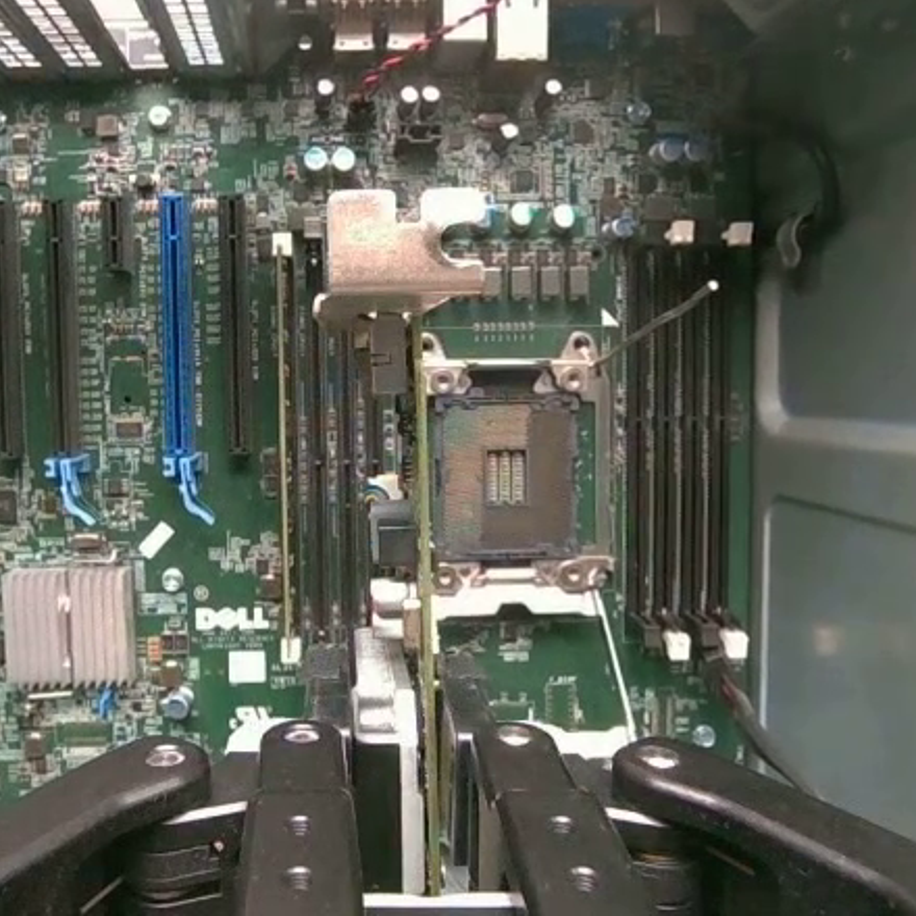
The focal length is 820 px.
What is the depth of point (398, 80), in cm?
28.8
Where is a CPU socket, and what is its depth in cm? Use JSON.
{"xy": [509, 465], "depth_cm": 29.5}
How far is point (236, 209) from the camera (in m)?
0.28
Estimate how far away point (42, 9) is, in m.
0.23
